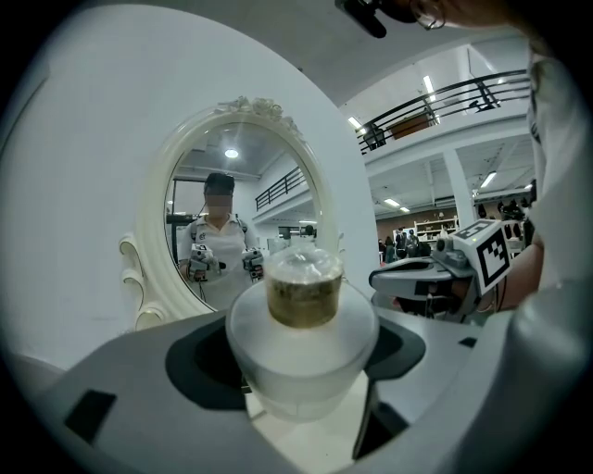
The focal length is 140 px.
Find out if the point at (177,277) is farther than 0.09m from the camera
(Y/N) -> Y.
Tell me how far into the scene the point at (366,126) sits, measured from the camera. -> ~2.8m.
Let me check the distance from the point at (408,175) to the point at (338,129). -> ~3.4m.
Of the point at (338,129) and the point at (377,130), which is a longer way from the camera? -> The point at (377,130).
